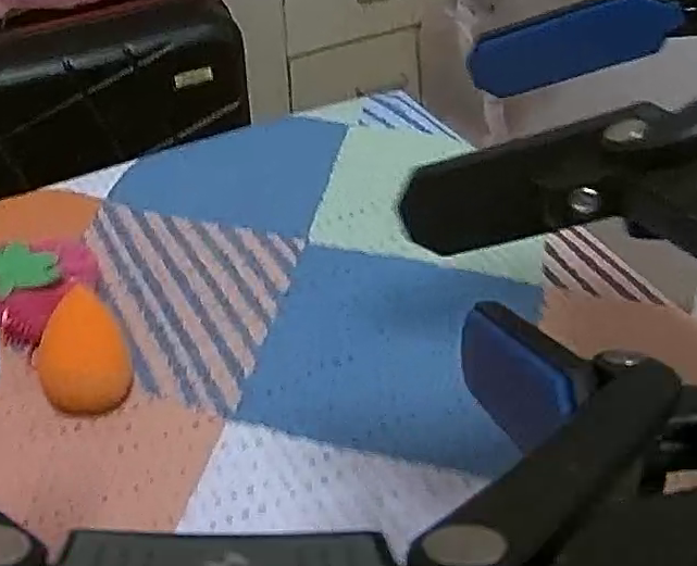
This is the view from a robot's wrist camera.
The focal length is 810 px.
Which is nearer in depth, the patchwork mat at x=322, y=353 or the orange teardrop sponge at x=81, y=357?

the orange teardrop sponge

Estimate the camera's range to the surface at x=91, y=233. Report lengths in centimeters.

approximately 42.8 cm

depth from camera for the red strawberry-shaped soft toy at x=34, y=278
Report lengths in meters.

approximately 0.344 m

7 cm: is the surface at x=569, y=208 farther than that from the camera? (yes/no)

yes

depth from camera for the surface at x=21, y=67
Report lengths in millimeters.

approximately 858 mm

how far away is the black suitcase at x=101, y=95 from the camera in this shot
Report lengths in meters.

approximately 0.899 m

